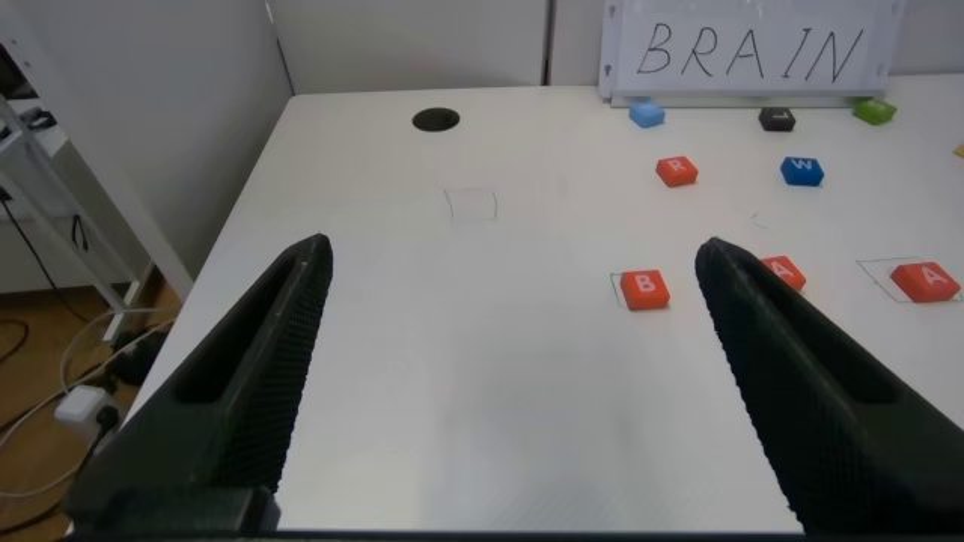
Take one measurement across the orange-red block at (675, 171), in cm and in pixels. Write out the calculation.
Real size ≈ 3.9 cm
Opposite edges: (657, 171), (698, 171)
Size in the image = 698 − 657 = 41 px
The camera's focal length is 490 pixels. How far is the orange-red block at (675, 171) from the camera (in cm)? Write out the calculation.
Depth = focal length × real size / size in the image = 490 × 3.9 / 41 = 46.6 cm
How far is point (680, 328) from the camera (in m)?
0.371
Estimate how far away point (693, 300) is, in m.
0.390
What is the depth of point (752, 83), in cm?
59.4
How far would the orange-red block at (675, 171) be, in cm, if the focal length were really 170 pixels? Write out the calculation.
Depth = focal length × real size / size in the image = 170 × 3.9 / 41 = 16.2 cm
